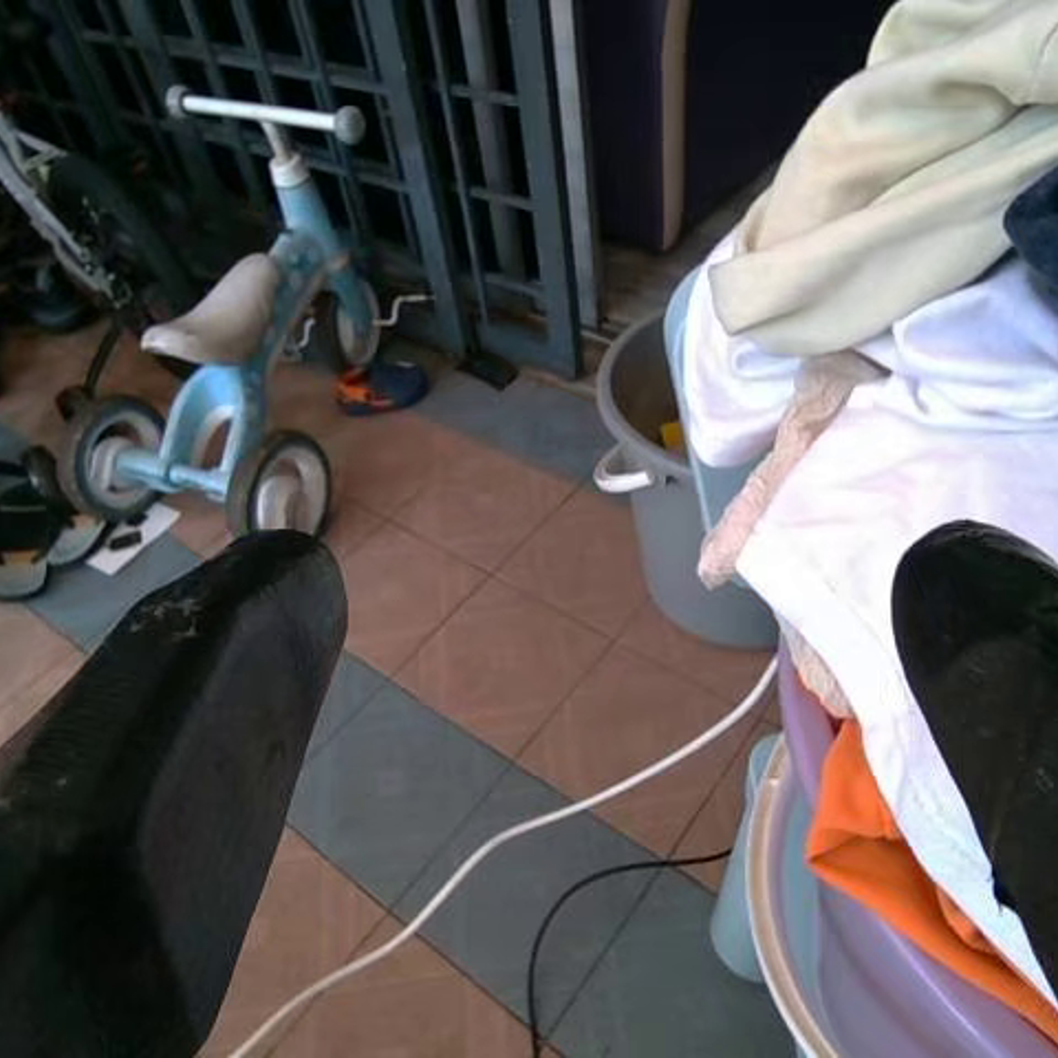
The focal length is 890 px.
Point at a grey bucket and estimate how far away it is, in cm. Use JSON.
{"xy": [640, 472], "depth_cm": 82.5}
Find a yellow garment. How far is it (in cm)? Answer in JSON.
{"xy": [979, 93], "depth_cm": 22.7}
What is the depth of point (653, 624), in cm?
102.0
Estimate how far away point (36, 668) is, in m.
1.09
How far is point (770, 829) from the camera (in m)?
0.38
